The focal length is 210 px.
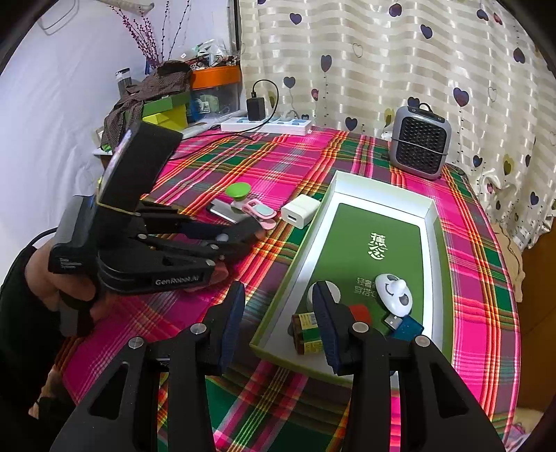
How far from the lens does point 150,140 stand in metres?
0.090

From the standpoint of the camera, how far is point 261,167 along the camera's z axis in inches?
14.50

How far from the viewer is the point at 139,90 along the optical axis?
1.710 feet

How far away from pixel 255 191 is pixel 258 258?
0.127 m

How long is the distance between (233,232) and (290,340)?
121 millimetres

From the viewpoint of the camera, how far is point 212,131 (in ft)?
1.901

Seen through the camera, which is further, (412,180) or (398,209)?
(412,180)

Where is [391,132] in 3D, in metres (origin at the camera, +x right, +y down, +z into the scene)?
(0.374, -0.331, 0.570)

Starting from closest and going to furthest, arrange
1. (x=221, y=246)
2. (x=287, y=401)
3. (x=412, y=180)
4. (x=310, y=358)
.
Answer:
(x=287, y=401), (x=310, y=358), (x=221, y=246), (x=412, y=180)

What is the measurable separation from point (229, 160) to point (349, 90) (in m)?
0.473

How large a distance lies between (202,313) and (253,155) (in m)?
0.326

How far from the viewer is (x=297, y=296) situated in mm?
184

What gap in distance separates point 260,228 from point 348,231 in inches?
3.98

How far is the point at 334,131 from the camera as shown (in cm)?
53.0

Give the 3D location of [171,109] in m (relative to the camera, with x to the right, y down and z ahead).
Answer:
(-0.328, -0.390, 0.528)

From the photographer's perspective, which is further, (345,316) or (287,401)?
(287,401)

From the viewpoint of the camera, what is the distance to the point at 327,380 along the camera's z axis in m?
0.119

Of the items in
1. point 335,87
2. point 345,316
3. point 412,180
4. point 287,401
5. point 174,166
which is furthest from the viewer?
point 335,87

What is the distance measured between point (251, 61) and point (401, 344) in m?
0.874

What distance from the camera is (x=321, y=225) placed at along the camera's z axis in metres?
0.247

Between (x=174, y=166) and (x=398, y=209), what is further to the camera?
(x=174, y=166)

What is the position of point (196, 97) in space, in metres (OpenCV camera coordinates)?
(-0.316, -0.538, 0.676)

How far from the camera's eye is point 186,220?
20.2 cm
